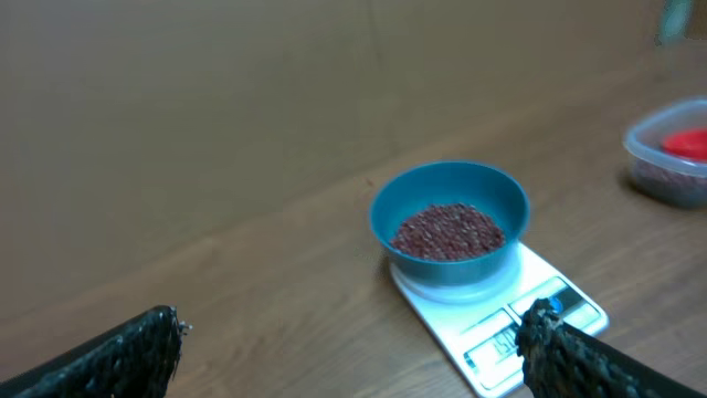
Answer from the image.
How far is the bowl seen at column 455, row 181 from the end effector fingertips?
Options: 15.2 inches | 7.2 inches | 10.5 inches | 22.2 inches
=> 15.2 inches
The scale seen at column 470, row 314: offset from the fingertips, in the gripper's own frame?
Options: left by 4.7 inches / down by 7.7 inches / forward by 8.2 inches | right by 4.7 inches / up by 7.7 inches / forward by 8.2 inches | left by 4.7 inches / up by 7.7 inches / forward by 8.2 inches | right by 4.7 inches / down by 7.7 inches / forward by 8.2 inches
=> right by 4.7 inches / down by 7.7 inches / forward by 8.2 inches
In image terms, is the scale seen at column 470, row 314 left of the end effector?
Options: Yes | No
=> No
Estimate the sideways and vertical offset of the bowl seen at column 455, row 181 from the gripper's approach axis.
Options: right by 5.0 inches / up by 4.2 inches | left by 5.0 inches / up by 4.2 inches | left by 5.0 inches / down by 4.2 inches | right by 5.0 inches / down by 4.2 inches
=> right by 5.0 inches / down by 4.2 inches
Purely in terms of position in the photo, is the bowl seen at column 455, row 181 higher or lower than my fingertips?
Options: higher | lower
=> higher
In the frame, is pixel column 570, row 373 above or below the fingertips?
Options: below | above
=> below
